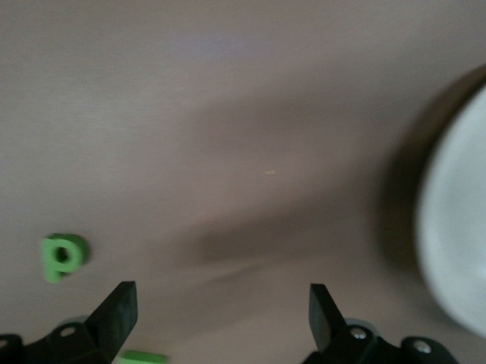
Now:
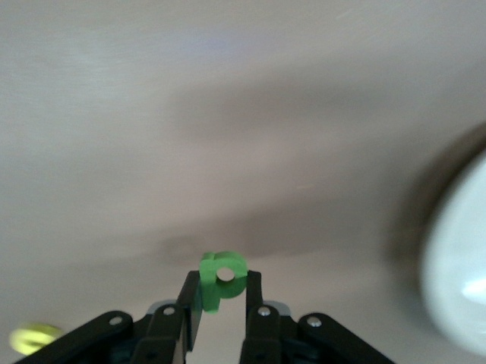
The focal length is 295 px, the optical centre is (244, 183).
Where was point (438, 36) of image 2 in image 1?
out of view
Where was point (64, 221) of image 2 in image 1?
[36, 236]
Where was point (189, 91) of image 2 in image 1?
[140, 85]
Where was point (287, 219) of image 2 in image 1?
[265, 208]
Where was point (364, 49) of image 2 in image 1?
[315, 13]
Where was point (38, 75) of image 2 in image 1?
out of view
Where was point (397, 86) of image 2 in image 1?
[360, 47]
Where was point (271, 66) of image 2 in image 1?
[219, 46]
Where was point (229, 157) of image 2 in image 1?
[192, 148]
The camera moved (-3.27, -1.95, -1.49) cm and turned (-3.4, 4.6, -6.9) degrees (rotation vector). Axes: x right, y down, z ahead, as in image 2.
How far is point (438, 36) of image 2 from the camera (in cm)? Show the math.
In image 1: out of view, so can't triangulate
Depth by eye: about 17.2 cm
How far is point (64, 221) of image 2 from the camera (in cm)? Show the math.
In image 1: (36, 236)
Lens distortion: small
Without the rotation = (36, 236) rotated by (3.4, -4.6, 6.9) degrees = (-4, 193)
Parallax in x = -4 - 64 = -68 px
Pixels from centre = -4 - 244 = -248 px
Depth = (focal length * move right - pixels from centre * move ahead) / parallax = (295 * (-3.27) - (-248) * (-1.49)) / (-68) = (-964.65 - 369.52) / (-68) = -1334.17 / (-68) = 19.6 cm
